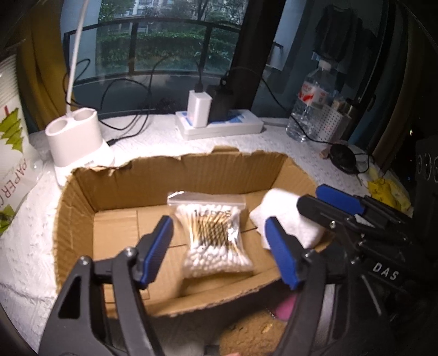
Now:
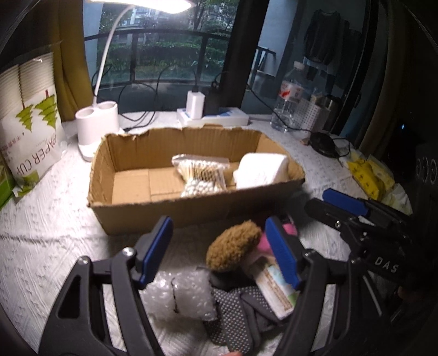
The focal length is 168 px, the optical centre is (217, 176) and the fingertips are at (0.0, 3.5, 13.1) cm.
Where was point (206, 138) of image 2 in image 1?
[215, 167]
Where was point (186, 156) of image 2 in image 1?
[186, 195]
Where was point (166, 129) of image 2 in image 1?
[157, 158]
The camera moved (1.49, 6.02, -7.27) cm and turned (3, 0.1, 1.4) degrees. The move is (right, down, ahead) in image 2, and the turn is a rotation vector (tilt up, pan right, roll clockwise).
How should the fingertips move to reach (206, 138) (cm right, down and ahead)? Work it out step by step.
Same point in image 1: (215, 167)
Lens distortion: small
Without the rotation = (215, 167) rotated by (-3, -0.1, -1.4) degrees = (215, 176)
Parallax in y = 176 - 138 = 38 px
Pixels from centre = 176 - 176 = 0 px
Depth = (focal length * move down - pixels from centre * move ahead) / parallax = (168 * 6.02 - 0 * (-7.27)) / 38 = (1011.36 - 0) / 38 = 1011.36 / 38 = 26.6 cm
Right of the camera ~ -1.8 cm
Down from the camera ~ -6.2 cm
From the fingertips = (right, down, depth) - fingertips = (-1.8, -6.2, 26.6) - (0.0, 3.5, 13.1) = (-1.8, -9.7, 13.5) cm
Between the fingers? no
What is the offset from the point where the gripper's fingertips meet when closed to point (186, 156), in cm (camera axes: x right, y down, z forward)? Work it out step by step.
Same point in image 1: (186, 195)
Lens distortion: small
Without the rotation = (186, 195) rotated by (-3, -0.1, -1.4) degrees = (186, 205)
Parallax in y = 205 - 156 = 49 px
Pixels from centre = 205 - 176 = 29 px
Depth = (focal length * move down - pixels from centre * move ahead) / parallax = (168 * 6.02 - 29 * (-7.27)) / 49 = (1011.36 - (-210.83)) / 49 = 1222.19 / 49 = 24.9 cm
Right of the camera = (x - centre x) * depth / focal length = (186 - 217) * 24.9 / 168 = -4.6 cm
Down from the camera = (y - centre y) * depth / focal length = (156 - 176) * 24.9 / 168 = -3.0 cm
From the fingertips = (right, down, depth) - fingertips = (-4.6, -3.0, 24.9) - (0.0, 3.5, 13.1) = (-4.6, -6.5, 11.8) cm
Between the fingers? no
